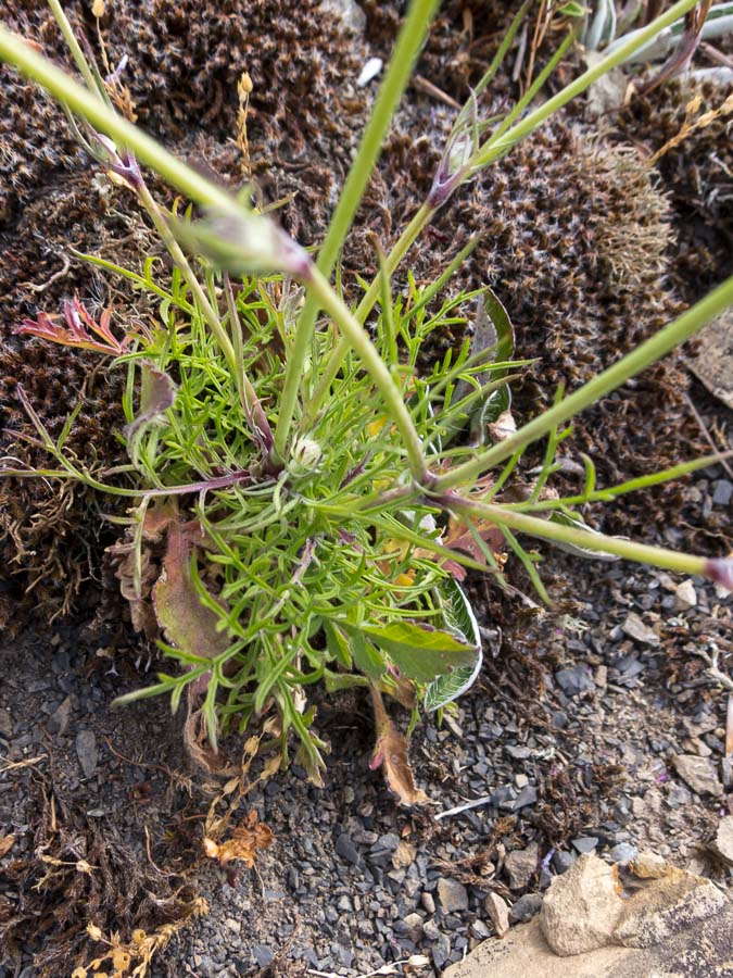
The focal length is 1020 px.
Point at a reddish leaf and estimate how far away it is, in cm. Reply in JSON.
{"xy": [393, 756], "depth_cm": 30.8}
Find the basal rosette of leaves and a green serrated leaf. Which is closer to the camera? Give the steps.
Basal rosette of leaves: pixel (291, 522), depth ~ 27.4 cm
Green serrated leaf: pixel (468, 631), depth ~ 30.2 cm
Depths: 27.4 < 30.2
Closer: basal rosette of leaves
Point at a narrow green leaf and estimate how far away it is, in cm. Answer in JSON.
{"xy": [421, 649], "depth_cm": 24.5}
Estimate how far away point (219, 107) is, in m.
0.36
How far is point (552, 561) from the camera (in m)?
0.36
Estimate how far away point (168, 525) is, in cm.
28.2
